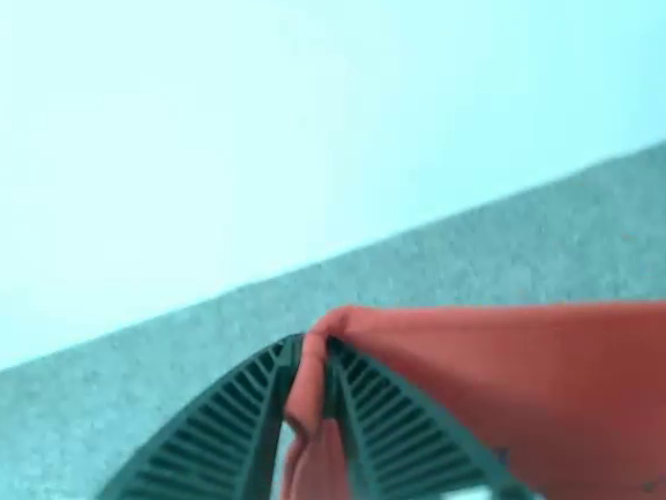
Of the surface at 6,336 and the surface at 342,61, which lies nearer to the camera?
=> The surface at 342,61.
what's the real distance the surface at 342,61 to the surface at 517,231
Give it in meters.
=> About 0.22 meters.
How far into the scene is the surface at 306,370, counting from the camera (meters)?
=> About 0.12 meters.
From this vantage point, how far off is the surface at 517,231 (meters)?
=> About 0.49 meters.
Can you tell me which is farther away, the surface at 382,390 or the surface at 144,234?
=> The surface at 144,234.
How far from the camera would you say the surface at 473,259 is (meters)?
=> About 0.48 meters.
